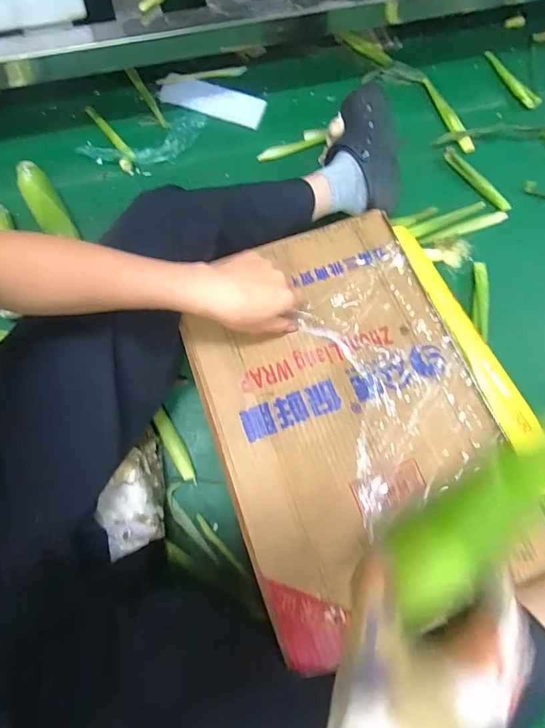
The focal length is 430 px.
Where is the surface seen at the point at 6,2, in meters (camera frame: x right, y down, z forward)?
(-0.408, -0.556, 0.568)

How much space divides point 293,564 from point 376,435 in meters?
0.155

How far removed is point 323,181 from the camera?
66.7cm

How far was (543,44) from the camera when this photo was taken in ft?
3.160

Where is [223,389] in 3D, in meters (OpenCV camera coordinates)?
(-0.057, 0.024, 0.476)

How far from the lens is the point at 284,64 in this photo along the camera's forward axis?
89.6 centimetres

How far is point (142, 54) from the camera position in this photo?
2.188 ft

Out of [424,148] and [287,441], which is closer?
[287,441]

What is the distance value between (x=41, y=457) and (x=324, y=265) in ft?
1.273

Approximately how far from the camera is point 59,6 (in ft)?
1.982

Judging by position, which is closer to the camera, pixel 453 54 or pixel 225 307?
pixel 225 307

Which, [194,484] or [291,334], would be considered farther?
[194,484]

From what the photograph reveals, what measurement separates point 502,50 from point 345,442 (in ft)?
3.442

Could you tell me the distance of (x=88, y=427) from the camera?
1.546 ft

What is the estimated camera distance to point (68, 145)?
75.8 cm

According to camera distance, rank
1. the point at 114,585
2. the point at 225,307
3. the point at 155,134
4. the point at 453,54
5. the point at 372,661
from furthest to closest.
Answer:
the point at 453,54 → the point at 155,134 → the point at 114,585 → the point at 225,307 → the point at 372,661

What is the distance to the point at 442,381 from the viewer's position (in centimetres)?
50.0

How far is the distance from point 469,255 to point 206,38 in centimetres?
60.4

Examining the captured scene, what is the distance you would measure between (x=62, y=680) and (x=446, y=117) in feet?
3.468

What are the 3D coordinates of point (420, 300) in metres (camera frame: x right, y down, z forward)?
(0.177, -0.082, 0.524)

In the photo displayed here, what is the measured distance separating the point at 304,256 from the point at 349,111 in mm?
399

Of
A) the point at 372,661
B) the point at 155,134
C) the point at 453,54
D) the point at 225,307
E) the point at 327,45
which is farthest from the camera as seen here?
the point at 453,54

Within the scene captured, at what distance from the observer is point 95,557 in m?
0.483
